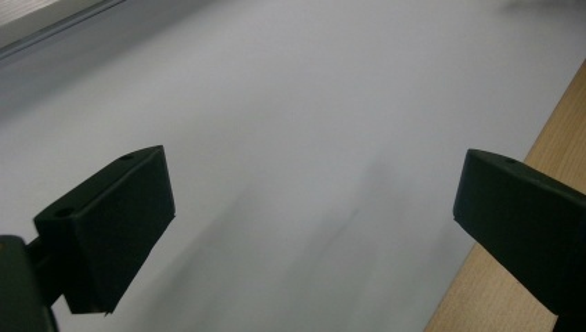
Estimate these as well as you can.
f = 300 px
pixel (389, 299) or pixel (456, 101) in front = Pixel (389, 299)
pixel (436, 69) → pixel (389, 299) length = 5.2 inches
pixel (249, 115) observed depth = 5.9 inches
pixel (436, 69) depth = 6.9 inches
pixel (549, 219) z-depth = 2.4 inches
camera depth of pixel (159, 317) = 4.1 inches
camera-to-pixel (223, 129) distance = 5.7 inches
